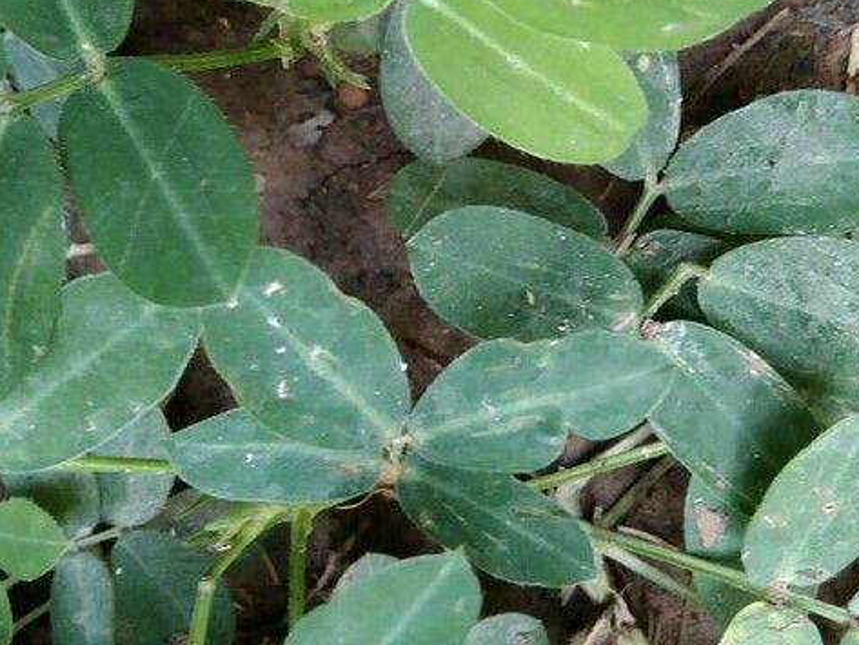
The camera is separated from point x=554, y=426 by 24.9 centimeters.
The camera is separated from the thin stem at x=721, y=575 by 27.5 centimeters.
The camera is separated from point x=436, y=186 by 28.7 centimeters.
